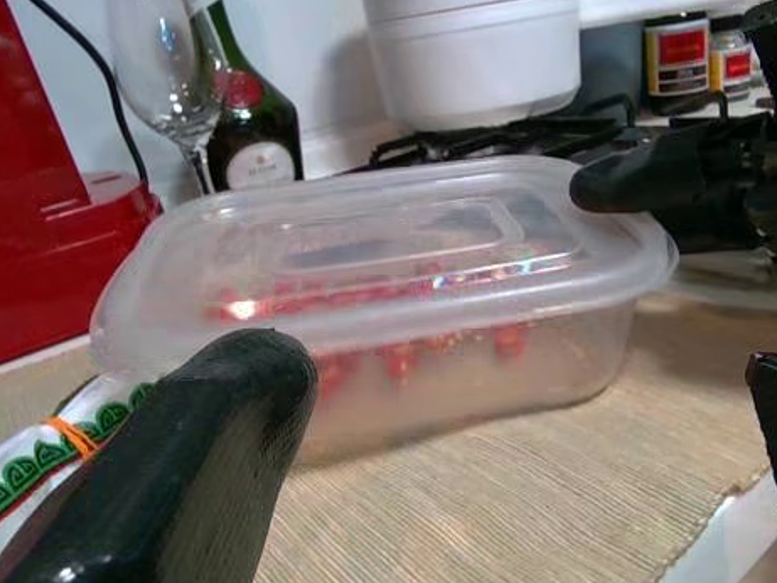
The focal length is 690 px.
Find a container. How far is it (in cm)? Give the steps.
Pixel: (450, 292)
Edge pixels: (94, 353), (669, 270)
Span in the image = √((669 - 94)² + (353 - 270)²) = 581 px
Actual span ≈ 16.9 cm
Depth = focal length × actual span / span in the image = 690 × 16.9 / 581 = 20.1 cm
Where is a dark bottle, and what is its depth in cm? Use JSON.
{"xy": [251, 150], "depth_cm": 53.5}
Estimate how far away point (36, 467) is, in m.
0.215
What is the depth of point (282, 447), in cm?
9.0
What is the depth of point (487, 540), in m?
0.187
